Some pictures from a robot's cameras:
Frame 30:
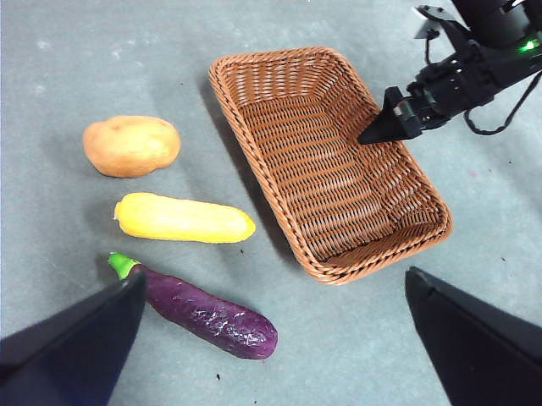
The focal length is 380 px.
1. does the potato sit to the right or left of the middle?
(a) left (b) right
(a)
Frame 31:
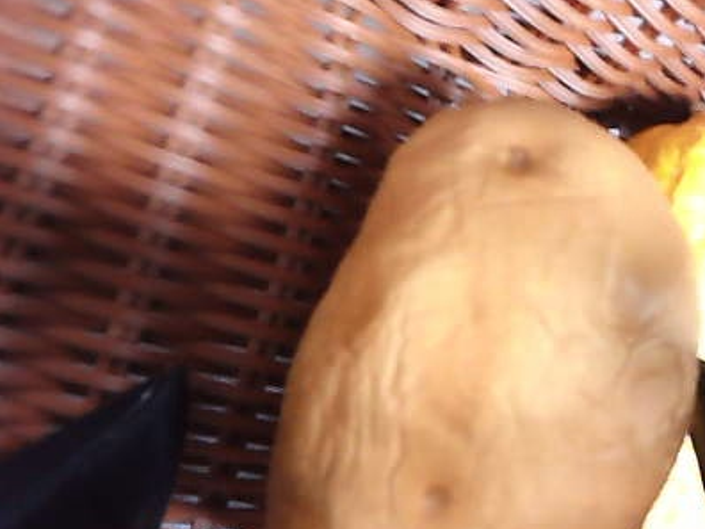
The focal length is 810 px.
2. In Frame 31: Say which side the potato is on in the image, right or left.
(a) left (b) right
(b)
